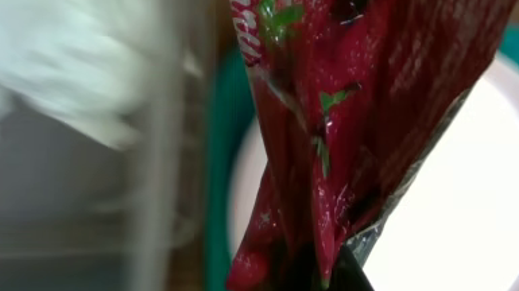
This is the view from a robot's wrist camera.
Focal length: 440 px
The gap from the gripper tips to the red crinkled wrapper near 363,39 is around 4.9 cm.
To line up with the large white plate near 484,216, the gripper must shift right.
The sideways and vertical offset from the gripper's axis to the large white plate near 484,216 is 9.1 cm to the right and 9.3 cm down.
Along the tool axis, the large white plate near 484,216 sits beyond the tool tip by 12.5 cm.
